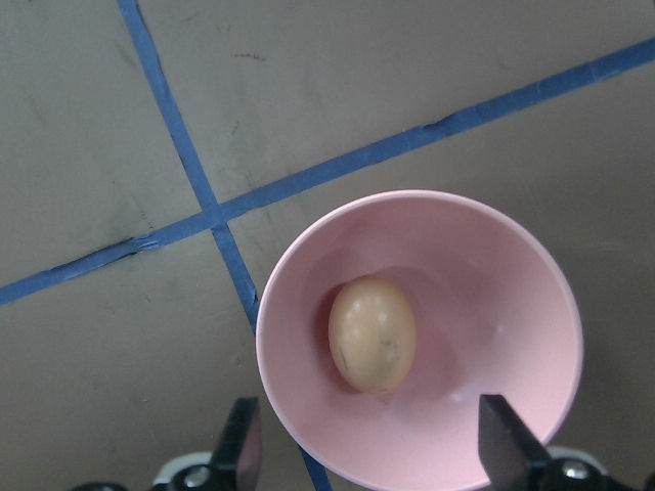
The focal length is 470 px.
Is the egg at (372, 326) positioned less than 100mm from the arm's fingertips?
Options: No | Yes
Yes

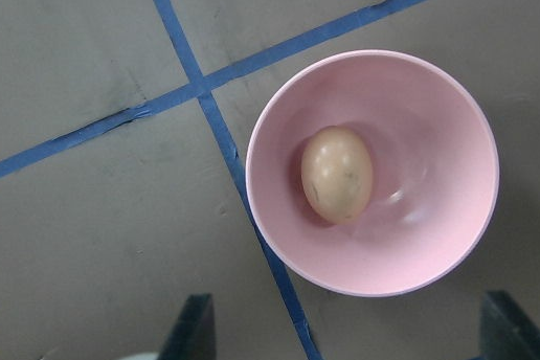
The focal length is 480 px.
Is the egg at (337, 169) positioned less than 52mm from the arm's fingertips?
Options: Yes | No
No

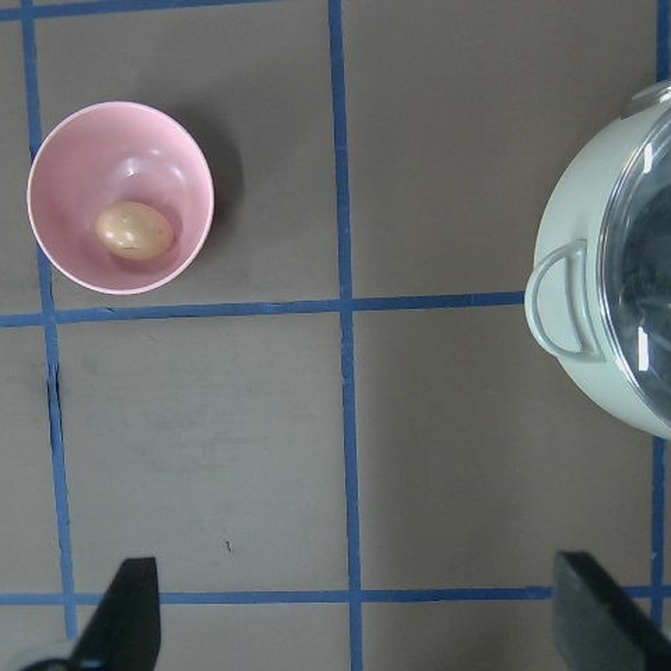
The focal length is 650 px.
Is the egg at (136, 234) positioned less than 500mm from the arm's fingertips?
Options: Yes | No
Yes

